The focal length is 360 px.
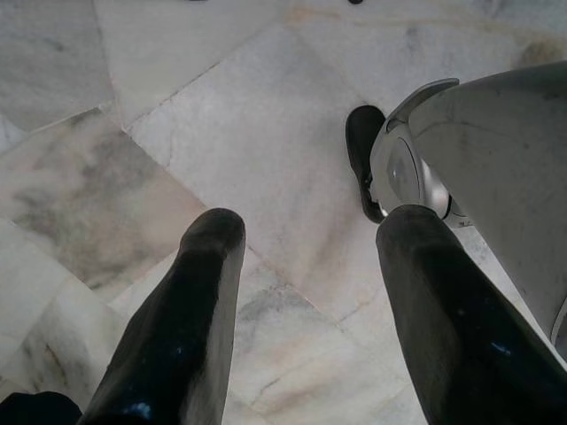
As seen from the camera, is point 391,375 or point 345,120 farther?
point 391,375

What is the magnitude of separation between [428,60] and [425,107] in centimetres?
37.3

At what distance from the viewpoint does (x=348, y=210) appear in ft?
1.981

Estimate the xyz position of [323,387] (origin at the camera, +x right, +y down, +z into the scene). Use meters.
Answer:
(0.078, 0.339, 0.697)

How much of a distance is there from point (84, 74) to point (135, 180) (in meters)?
0.189

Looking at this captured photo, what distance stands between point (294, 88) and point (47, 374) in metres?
0.781

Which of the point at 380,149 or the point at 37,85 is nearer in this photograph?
the point at 380,149

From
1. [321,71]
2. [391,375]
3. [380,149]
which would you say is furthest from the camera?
[391,375]

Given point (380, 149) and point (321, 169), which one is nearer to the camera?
point (380, 149)

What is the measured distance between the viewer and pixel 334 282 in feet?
2.089

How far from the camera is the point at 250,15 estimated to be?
53.8 cm

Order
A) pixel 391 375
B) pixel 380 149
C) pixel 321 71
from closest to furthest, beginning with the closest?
1. pixel 380 149
2. pixel 321 71
3. pixel 391 375

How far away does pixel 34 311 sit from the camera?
27.96 inches

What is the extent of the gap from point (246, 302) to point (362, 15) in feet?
1.699

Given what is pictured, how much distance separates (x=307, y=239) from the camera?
62.1cm

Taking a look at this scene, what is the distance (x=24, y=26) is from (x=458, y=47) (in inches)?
27.02

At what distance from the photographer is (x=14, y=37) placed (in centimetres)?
57.2

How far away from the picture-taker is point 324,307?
649 millimetres

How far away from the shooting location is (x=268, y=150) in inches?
23.16

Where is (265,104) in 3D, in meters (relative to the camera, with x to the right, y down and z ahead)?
(-0.031, -0.179, 0.570)

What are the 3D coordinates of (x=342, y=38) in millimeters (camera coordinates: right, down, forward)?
(89, -272, 537)

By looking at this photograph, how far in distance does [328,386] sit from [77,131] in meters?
0.662

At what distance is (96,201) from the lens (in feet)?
2.073
